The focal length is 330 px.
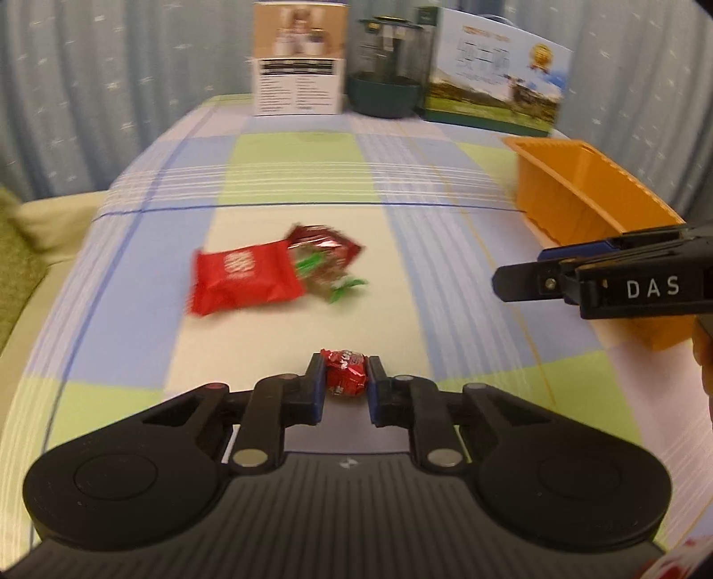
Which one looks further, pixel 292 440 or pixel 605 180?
pixel 605 180

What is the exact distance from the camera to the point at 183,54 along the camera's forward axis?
1.731 ft

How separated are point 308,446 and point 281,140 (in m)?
0.353

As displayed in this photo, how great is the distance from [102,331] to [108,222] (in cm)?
13.4

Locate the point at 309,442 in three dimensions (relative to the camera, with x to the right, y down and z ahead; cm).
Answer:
(-1.8, 7.6, 14.4)

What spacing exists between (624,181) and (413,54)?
0.352 meters

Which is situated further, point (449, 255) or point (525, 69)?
point (525, 69)

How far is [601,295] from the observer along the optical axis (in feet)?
0.348

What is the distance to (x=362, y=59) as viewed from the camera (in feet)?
1.357

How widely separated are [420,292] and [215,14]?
68.6 cm

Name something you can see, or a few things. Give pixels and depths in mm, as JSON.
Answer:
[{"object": "orange plastic tray", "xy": [579, 214], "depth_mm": 227}]

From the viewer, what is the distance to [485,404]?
0.081 meters

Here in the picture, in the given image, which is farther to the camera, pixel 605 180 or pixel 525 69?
pixel 525 69

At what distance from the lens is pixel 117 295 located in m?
0.193

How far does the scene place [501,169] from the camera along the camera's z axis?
38.5 centimetres

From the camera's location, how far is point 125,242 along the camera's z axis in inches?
9.12

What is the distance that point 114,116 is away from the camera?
57.4 centimetres

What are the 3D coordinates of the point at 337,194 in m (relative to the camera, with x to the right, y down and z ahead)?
(-0.009, -0.079, 0.296)
